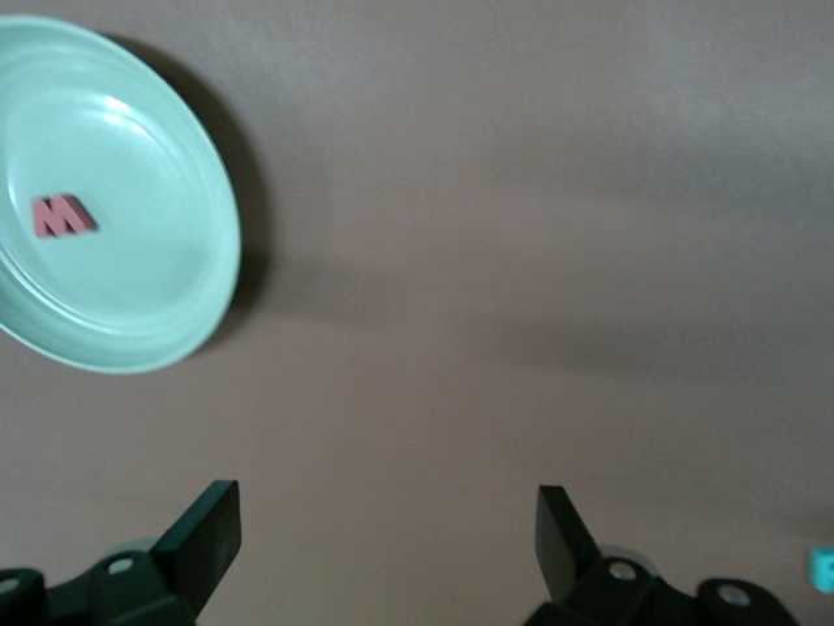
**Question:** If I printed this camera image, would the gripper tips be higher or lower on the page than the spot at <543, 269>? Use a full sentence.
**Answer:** The gripper tips are lower in the camera image.

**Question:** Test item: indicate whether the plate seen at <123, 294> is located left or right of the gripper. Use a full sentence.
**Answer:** The plate seen at <123, 294> lies to the gripper's left.

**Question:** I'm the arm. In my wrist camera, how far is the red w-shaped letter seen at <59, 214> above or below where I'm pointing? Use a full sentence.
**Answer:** The up/down offset of the red w-shaped letter seen at <59, 214> from the tool axis, in the tool frame, is 0.113 m up.

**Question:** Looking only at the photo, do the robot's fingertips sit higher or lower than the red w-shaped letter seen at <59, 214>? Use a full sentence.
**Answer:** In the photo, the robot's fingertips appear lower than the red w-shaped letter seen at <59, 214>.

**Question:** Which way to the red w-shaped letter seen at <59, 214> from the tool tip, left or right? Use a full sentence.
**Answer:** To grasp the red w-shaped letter seen at <59, 214>, the jaws have to slide left.

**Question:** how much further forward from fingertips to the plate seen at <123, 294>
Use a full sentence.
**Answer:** Projected onto the approach axis, the distance from the fingertips to the plate seen at <123, 294> comes to 0.166 m.

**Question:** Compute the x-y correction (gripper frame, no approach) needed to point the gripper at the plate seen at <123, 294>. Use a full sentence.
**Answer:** In the end effector's frame, pointing the fingers straight at the plate seen at <123, 294> calls for a shift of 0.183 m left and 0.064 m up.

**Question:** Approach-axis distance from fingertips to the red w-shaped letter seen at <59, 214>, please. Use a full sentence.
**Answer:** The fingertips would draw even with the red w-shaped letter seen at <59, 214> after a forward move of 0.149 m.

